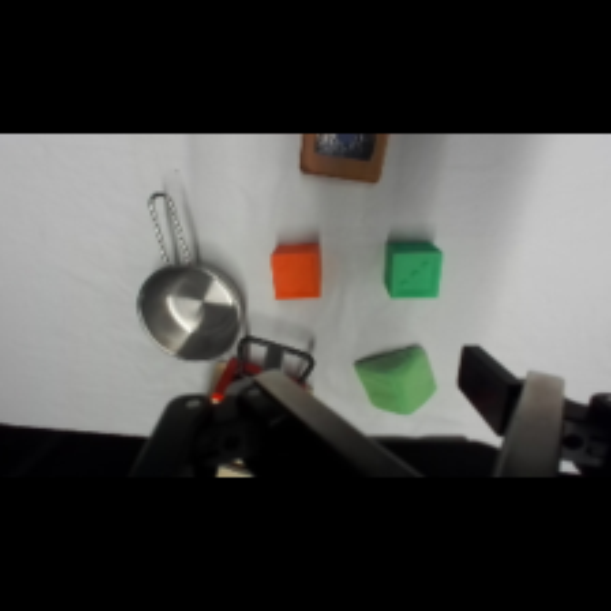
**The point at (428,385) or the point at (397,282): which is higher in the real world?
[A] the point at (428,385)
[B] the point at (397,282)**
B

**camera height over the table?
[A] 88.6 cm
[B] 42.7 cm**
B

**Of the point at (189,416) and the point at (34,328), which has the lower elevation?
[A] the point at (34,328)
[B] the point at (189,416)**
A

